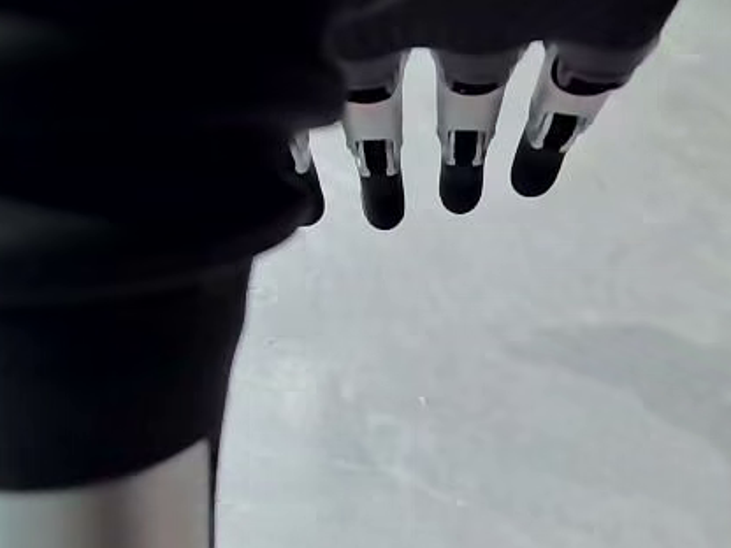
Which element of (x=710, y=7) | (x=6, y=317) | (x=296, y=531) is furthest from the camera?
(x=710, y=7)

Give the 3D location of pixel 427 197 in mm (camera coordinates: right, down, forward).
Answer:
(52, -62, 443)

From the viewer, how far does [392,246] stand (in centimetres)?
42.8

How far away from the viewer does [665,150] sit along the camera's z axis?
0.435m

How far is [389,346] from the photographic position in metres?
0.396

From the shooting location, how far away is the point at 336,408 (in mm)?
381

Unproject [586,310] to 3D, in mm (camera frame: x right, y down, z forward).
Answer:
(168, 27, 391)

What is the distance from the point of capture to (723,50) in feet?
1.532

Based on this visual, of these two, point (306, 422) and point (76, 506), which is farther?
point (306, 422)

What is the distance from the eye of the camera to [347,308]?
0.411 meters

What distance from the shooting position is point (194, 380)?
0.213ft

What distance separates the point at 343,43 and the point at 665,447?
1.213ft

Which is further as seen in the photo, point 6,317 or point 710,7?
point 710,7

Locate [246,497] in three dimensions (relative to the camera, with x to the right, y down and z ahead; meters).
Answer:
(-0.082, 0.156, 0.362)

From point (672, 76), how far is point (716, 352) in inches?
9.72

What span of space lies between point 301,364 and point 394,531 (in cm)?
13.6

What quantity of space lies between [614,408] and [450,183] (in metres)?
0.263

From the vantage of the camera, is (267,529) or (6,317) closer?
(6,317)

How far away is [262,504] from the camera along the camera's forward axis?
359 millimetres

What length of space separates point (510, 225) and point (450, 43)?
347mm

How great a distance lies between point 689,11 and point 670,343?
317 mm

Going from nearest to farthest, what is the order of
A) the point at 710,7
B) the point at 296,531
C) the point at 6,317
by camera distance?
1. the point at 6,317
2. the point at 296,531
3. the point at 710,7

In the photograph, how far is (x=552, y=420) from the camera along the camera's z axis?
362 millimetres
